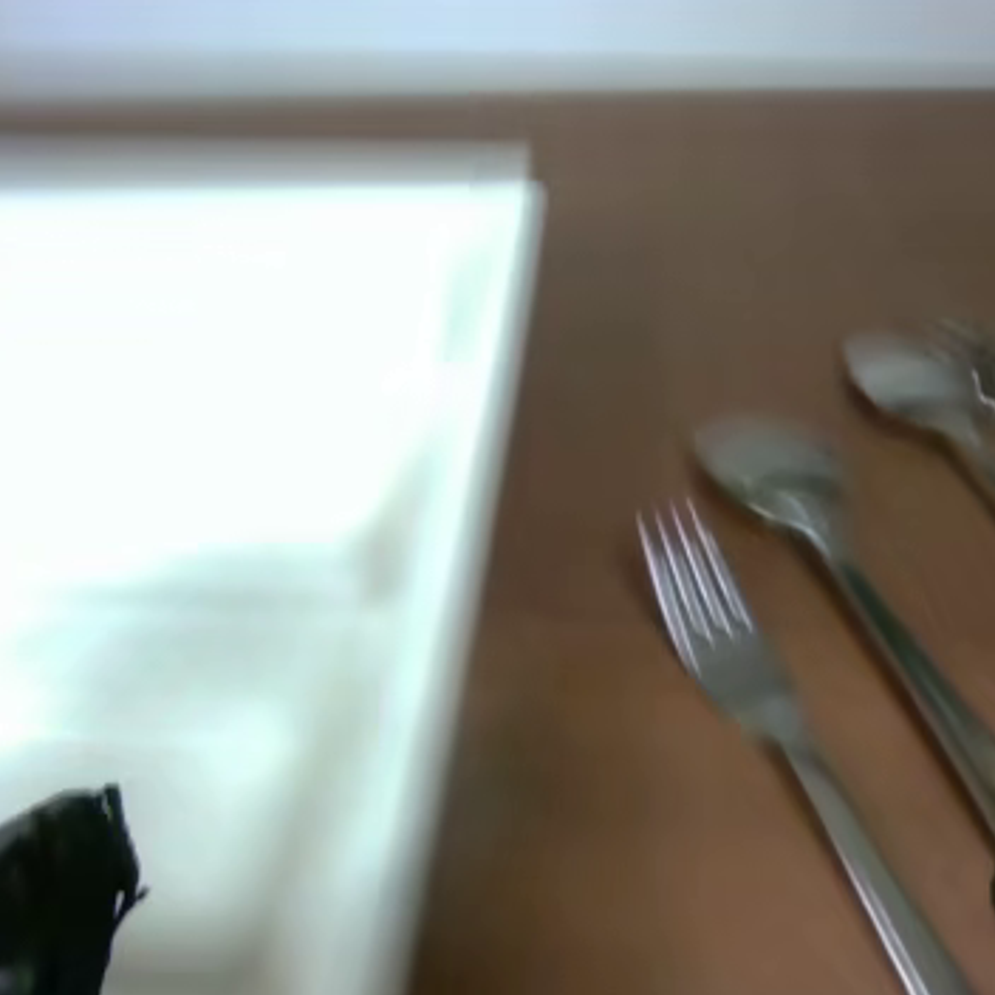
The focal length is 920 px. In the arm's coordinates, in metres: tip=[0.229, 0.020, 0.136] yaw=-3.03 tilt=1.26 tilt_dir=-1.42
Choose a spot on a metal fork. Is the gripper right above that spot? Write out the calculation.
Metal fork: at (733, 662)
Where the gripper would land: below the image
Error right in the image ~ 0.039 m
Error up in the image ~ 0.124 m
Image right, in the arm's axes = (cos(yaw), sin(yaw)) = (cos(-3.03), sin(-3.03)) = (-0.994, -0.111)
Image up, in the arm's axes = (-sin(yaw), cos(yaw)) = (0.111, -0.994)
Move = error right * image right + error up * image up = 0.039 * (-0.994, -0.111) + 0.124 * (0.111, -0.994) = (-0.025, -0.128) m
Goal = tip + move = (0.229, 0.020) + (-0.025, -0.128) = (0.204, -0.108) m
Distance to move = sqrt((-0.025)**2 + (-0.128)**2) = 0.130 m
Lined up (within 0.02 m)? 0.130 >= 0.02, so no
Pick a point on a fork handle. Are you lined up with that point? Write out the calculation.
Fork handle: at (863, 866)
Where the gripper would land: below the image
Error right in the image ~ 0.064 m
Error up in the image ~ 0.062 m
Image right, in the arm's axes = (cos(yaw), sin(yaw)) = (cos(-3.03), sin(-3.03)) = (-0.994, -0.111)
Image up, in the arm's axes = (-sin(yaw), cos(yaw)) = (0.111, -0.994)
Move = error right * image right + error up * image up = 0.064 * (-0.994, -0.111) + 0.062 * (0.111, -0.994) = (-0.057, -0.069) m
Goal = tip + move = (0.229, 0.020) + (-0.057, -0.069) = (0.172, -0.049) m
Distance to move = sqrt((-0.057)**2 + (-0.069)**2) = 0.089 m
Lined up (within 0.02 m)? 0.089 >= 0.02, so no
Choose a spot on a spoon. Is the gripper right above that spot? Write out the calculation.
Spoon: at (920, 383)
Where the gripper would land: below the image
Error right in the image ~ 0.129 m
Error up in the image ~ 0.252 m
Image right, in the arm's axes = (cos(yaw), sin(yaw)) = (cos(-3.03), sin(-3.03)) = (-0.994, -0.111)
Image up, in the arm's axes = (-sin(yaw), cos(yaw)) = (0.111, -0.994)
Move = error right * image right + error up * image up = 0.129 * (-0.994, -0.111) + 0.252 * (0.111, -0.994) = (-0.100, -0.265) m
Goal = tip + move = (0.229, 0.020) + (-0.100, -0.265) = (0.129, -0.245) m
Distance to move = sqrt((-0.100)**2 + (-0.265)**2) = 0.283 m
Lined up (within 0.02 m)? 0.283 >= 0.02, so no
